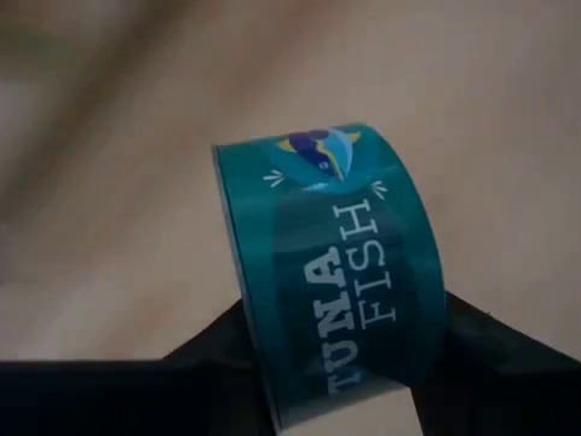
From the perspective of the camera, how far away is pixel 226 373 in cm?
5.2

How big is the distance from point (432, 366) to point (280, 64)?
0.200 meters

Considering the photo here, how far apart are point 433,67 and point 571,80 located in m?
0.071

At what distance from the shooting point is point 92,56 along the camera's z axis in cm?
25.5

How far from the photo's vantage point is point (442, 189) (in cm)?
20.4

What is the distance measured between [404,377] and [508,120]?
0.583ft

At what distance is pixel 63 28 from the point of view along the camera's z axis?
0.784 feet

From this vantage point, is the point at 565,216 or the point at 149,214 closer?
the point at 565,216

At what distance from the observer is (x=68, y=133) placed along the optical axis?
0.256 meters

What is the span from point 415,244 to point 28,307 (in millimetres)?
261

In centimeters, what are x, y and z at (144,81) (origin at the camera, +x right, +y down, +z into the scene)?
(-9.1, -8.5, 24.9)

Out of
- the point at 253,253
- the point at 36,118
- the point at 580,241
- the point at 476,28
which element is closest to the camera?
the point at 253,253

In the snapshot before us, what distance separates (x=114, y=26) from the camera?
250 mm

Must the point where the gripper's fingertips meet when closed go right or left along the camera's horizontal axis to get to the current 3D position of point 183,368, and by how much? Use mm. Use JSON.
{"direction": "left", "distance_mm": 26}

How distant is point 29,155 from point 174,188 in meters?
0.105

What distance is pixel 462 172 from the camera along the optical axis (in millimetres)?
203

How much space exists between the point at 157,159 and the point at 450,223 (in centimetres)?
17.3

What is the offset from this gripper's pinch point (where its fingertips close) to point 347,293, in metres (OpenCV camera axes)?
(-0.006, -0.007, -0.042)

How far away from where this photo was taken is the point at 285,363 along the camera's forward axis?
0.067 m

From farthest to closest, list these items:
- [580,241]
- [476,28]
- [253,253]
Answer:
[476,28] > [580,241] > [253,253]

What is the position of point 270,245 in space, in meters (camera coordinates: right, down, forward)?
(-0.003, 0.005, 0.067)

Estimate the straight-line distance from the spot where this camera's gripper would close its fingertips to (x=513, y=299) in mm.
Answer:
128

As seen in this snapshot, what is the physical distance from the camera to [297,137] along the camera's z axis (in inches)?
3.31

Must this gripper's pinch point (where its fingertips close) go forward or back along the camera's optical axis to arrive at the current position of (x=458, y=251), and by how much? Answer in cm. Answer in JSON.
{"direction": "forward", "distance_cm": 9.0}

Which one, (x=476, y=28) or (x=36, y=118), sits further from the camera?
(x=36, y=118)

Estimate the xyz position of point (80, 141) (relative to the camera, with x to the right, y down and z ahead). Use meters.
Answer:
(-0.132, -0.048, 0.253)

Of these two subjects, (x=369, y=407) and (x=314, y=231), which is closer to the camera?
(x=314, y=231)
